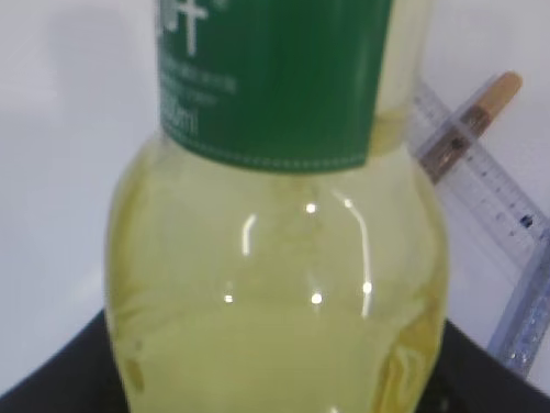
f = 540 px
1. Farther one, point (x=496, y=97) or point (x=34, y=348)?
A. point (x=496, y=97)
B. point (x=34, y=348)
A
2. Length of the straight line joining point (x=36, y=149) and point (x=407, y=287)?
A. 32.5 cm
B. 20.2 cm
B
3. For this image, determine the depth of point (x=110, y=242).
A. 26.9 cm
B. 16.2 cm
A
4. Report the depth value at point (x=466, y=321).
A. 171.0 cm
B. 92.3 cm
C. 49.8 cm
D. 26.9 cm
D
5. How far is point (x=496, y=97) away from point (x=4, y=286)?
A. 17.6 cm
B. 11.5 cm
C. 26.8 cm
C
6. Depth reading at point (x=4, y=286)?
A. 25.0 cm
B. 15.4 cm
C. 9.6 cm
A
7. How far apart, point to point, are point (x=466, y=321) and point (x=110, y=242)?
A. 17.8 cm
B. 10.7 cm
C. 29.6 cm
A
